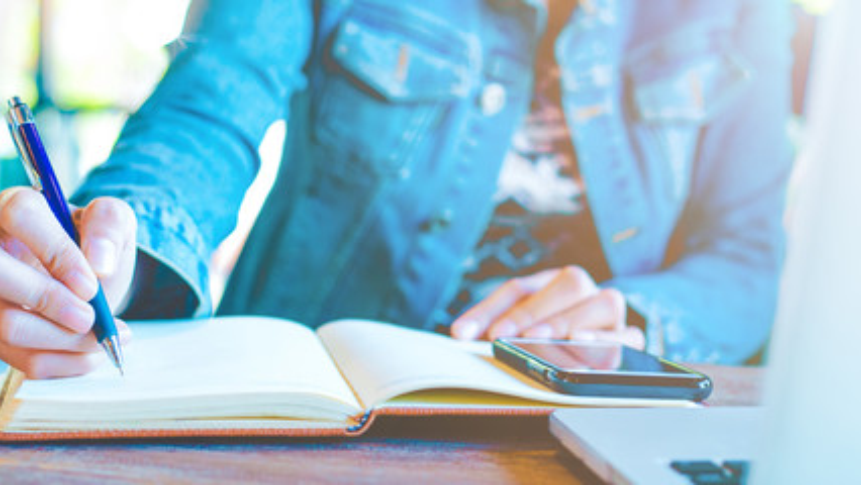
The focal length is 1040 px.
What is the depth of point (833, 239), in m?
0.269
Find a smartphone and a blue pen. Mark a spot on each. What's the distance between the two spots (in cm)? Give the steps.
Smartphone: at (601, 368), depth ~ 45.1 cm
Blue pen: at (59, 211), depth ~ 43.4 cm
Gap across the image ~ 23.9 cm
Depth gap = 45.1 - 43.4 = 1.7 cm
Total distance = sqrt(gap across the image**2 + depth gap**2) = sqrt(23.9**2 + 1.7**2) = 24.0 cm
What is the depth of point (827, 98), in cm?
26.6
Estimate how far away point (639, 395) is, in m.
0.441
